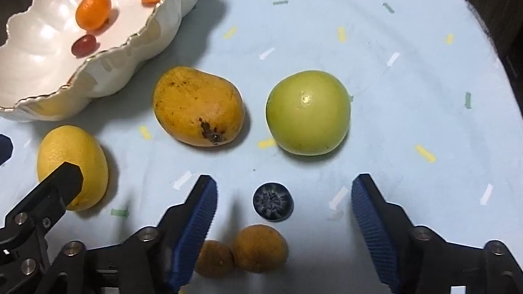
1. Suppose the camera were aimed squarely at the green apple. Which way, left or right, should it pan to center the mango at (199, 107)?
left
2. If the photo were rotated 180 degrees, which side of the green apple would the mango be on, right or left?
right
